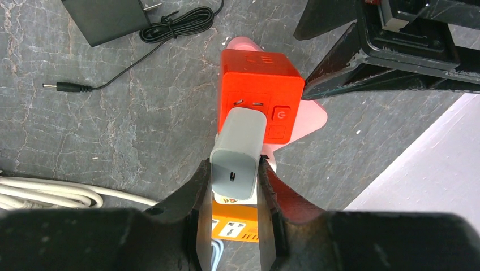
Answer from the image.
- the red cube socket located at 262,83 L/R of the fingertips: right
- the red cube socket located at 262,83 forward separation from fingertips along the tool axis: 5.5 cm
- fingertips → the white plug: 2.1 cm
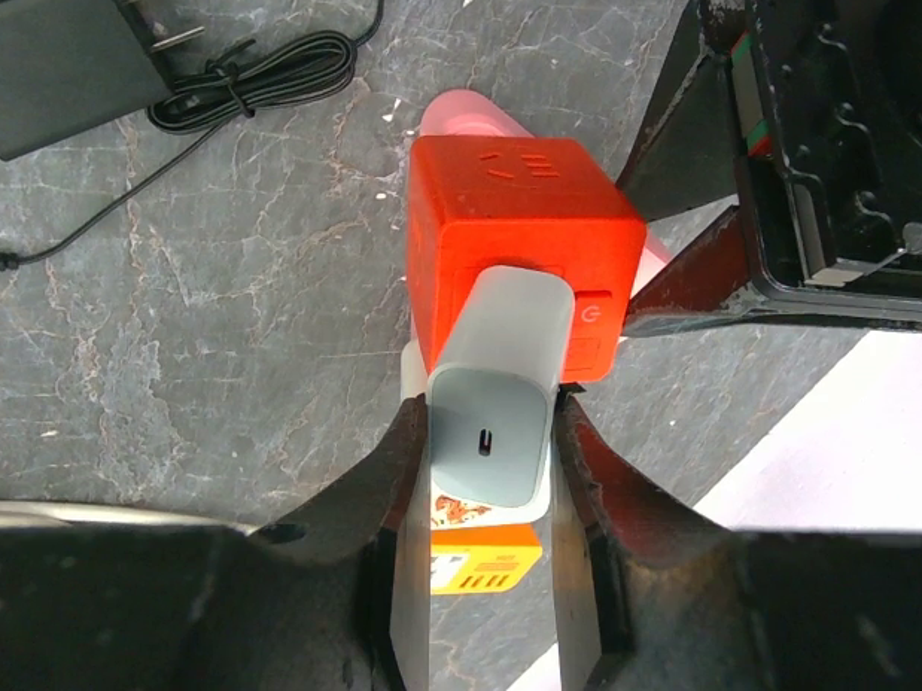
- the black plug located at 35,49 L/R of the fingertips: left
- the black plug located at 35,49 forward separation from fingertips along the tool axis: 7.3 cm
